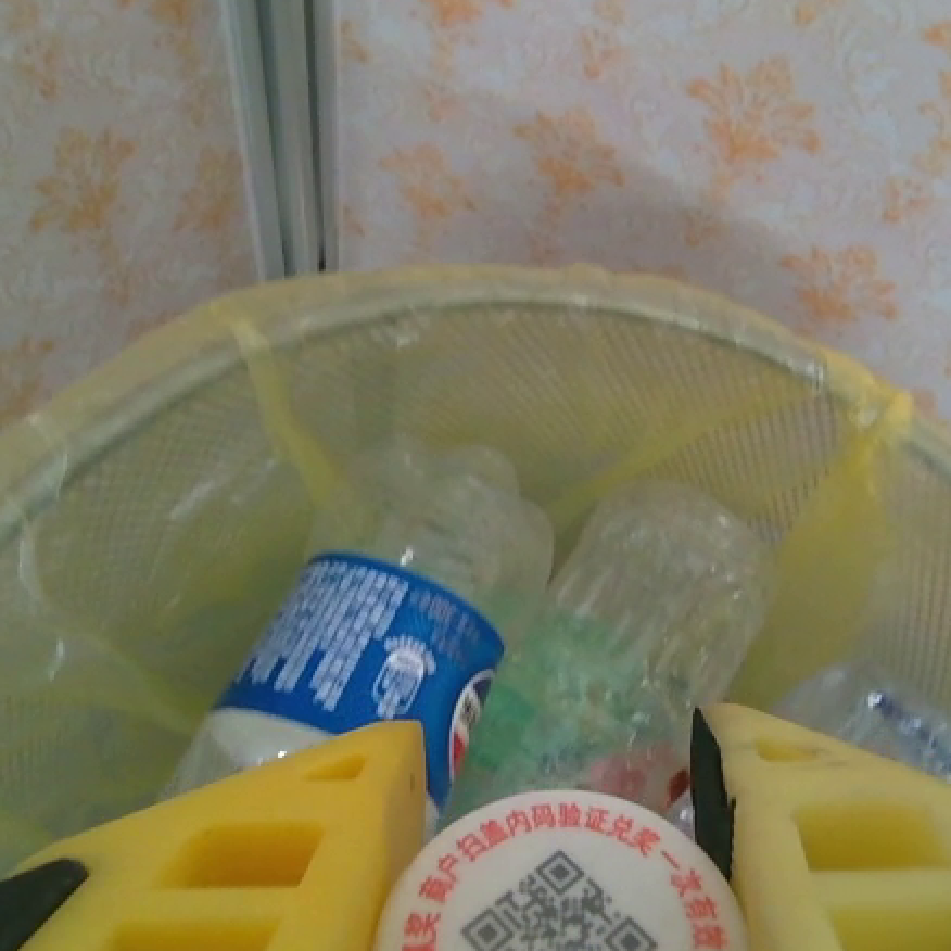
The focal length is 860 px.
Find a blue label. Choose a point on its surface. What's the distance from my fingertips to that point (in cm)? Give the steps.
Where the fingertips would meet: at (573, 754), depth ≈ 9.4 cm
Blue label: at (368, 643), depth ≈ 18.2 cm
Ahead = object depth − fingertip depth = 18.2 − 9.4 = 8.8 cm
Right of the fingertips ≈ -4.3 cm
Down from the fingertips ≈ 0.9 cm
Distance = √(ahead² + right² + down²) = √(8.8² + (-4.3)² + 0.9²) = 9.8 cm
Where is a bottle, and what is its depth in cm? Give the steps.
Position in the image: (426, 572)
Opposite edges: (288, 600), (482, 697)
Apparent size = √((482 − 288)² + (697 − 600)²) = 217 px
True size ≈ 5.0 cm
Depth = focal length × true size ÷ apparent size = 860 × 5.0 ÷ 217 = 19.8 cm
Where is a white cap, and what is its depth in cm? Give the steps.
Position in the image: (546, 871)
Opposite edges: (404, 873), (719, 873)
Apparent size = 719 − 404 = 315 px
True size ≈ 2.5 cm
Depth = focal length × true size ÷ apparent size = 860 × 2.5 ÷ 315 = 6.8 cm
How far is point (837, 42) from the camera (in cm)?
31.9
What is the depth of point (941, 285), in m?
0.379
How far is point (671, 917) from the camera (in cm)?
6.5
